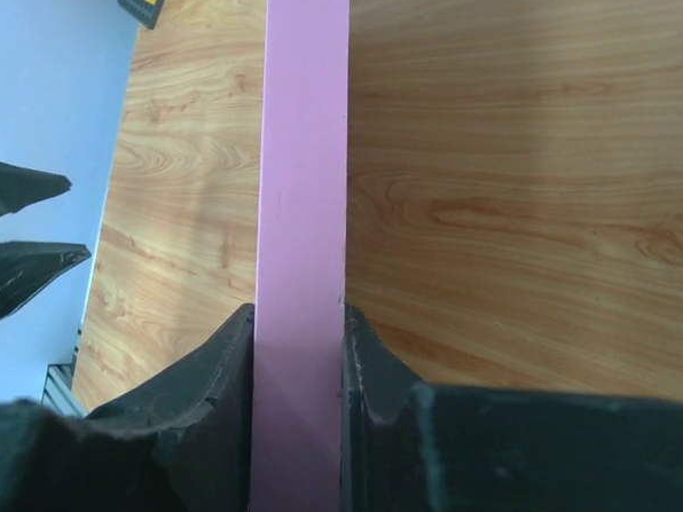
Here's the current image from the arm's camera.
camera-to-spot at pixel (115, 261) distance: 0.67 metres
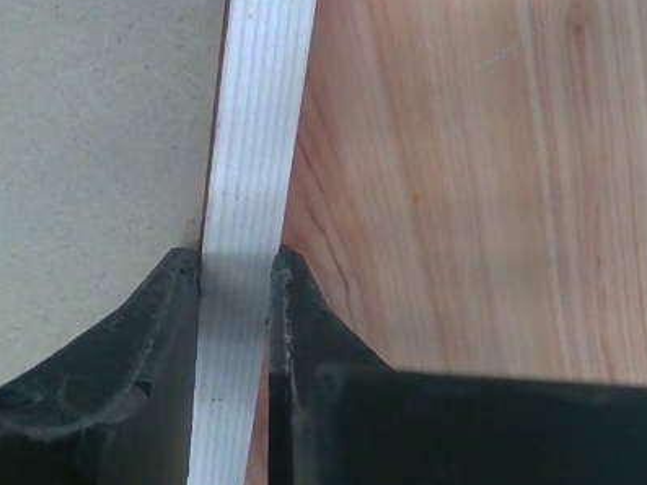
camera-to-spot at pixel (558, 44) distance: 0.15 metres
